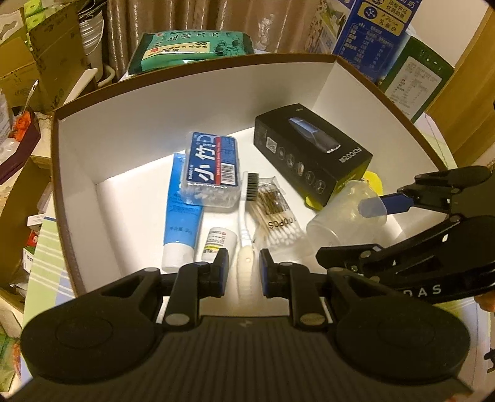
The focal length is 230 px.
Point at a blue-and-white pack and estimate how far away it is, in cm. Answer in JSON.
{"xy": [210, 182], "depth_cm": 20.6}
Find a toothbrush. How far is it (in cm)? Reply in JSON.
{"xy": [250, 179], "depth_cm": 22.3}
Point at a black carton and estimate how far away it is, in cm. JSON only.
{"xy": [317, 158], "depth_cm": 22.4}
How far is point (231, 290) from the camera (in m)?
0.20
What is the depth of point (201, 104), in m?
0.22
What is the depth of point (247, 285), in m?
0.19
